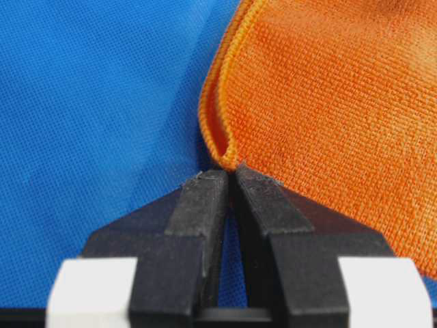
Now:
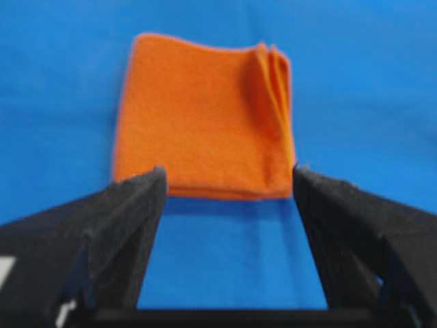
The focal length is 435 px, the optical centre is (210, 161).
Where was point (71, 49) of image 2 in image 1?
out of view
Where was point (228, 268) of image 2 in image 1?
out of view
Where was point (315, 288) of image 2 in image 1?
out of view
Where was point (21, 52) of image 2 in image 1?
out of view
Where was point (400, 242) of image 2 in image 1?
on the gripper
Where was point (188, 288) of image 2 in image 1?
out of view
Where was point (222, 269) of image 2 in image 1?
out of view
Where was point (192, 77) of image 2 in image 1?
out of view
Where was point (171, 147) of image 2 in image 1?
out of view
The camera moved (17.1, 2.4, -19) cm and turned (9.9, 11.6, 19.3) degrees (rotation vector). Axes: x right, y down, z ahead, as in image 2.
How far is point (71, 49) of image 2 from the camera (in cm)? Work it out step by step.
In image 1: out of view, so can't triangulate
Depth ≈ 40.9 cm
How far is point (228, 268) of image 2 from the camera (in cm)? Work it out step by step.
In image 1: out of view, so can't triangulate
Depth ≈ 32.1 cm
